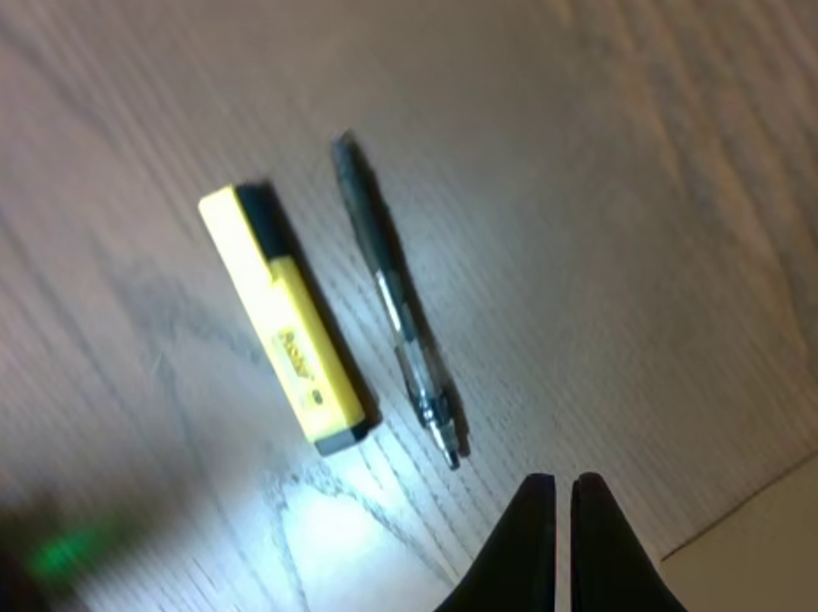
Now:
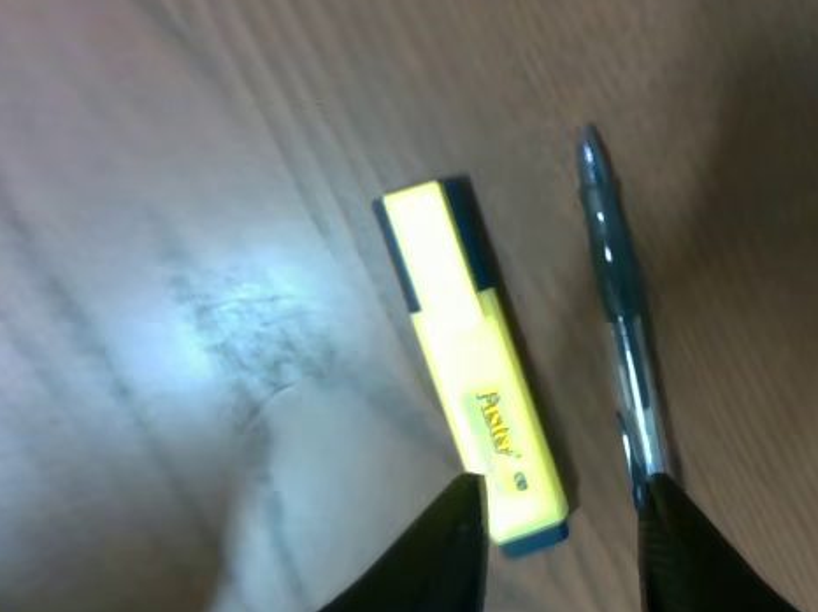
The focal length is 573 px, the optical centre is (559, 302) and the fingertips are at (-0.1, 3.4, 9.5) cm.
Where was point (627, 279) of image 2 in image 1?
[379, 243]
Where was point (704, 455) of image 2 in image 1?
[474, 381]
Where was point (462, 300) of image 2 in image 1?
[256, 267]
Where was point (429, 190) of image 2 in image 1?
[226, 192]
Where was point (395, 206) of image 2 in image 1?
[205, 205]
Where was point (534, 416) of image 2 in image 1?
[327, 349]
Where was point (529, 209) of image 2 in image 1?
[311, 199]
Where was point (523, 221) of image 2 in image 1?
[309, 208]
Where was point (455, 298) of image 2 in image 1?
[253, 266]
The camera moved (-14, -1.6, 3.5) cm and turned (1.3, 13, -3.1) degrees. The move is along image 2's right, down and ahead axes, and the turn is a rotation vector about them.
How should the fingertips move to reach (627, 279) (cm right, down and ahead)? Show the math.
Same point in image 1: (379, 243)
Lens distortion: small
With the camera's turn undone = (379, 243) rotated by (-1.3, -13, 3.1) degrees = (227, 236)
Disparity in x = 227 - 627 = -400 px
Pixels from centre = 227 - 559 = -332 px
Depth = (focal length · move right - pixels from centre · move ahead) / disparity = (573 · (-14) - (-332) · 3.5) / (-400) = (-8022 - (-1162)) / (-400) = -6860 / (-400) = 17.1 cm
Right of the camera = (x - centre x) · depth / focal length = (627 - 559) · 17.1 / 573 = 2.0 cm
Down from the camera = (y - centre y) · depth / focal length = (279 - 302) · 17.1 / 573 = -0.7 cm
From the fingertips = (right, down, depth) - fingertips = (2.0, -0.7, 17.1) - (-0.1, 3.4, 9.5) = (2.1, -4.1, 7.6) cm
Between the fingers? no
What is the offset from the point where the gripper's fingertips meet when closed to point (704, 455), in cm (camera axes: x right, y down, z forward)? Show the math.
Same point in image 1: (474, 381)
Lens distortion: small
With the camera's turn undone = (474, 381) rotated by (-1.3, -13, 3.1) degrees = (329, 391)
Disparity in x = 329 - 704 = -375 px
Pixels from centre = 329 - 559 = -230 px
Depth = (focal length · move right - pixels from centre · move ahead) / disparity = (573 · (-14) - (-230) · 3.5) / (-375) = (-8022 - (-805)) / (-375) = -7217 / (-375) = 19.2 cm
Right of the camera = (x - centre x) · depth / focal length = (704 - 559) · 19.2 / 573 = 4.9 cm
Down from the camera = (y - centre y) · depth / focal length = (455 - 302) · 19.2 / 573 = 5.1 cm
From the fingertips = (right, down, depth) - fingertips = (4.9, 5.1, 19.2) - (-0.1, 3.4, 9.5) = (5.0, 1.7, 9.7) cm
Between the fingers? no
